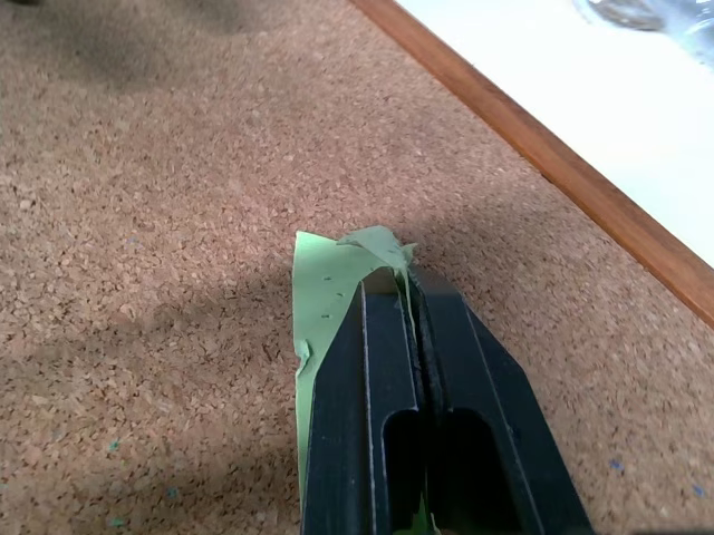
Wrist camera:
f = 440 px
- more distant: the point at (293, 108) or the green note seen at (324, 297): The point at (293, 108)
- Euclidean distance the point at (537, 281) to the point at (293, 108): 9.3 centimetres
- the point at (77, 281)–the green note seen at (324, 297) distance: 5.5 centimetres
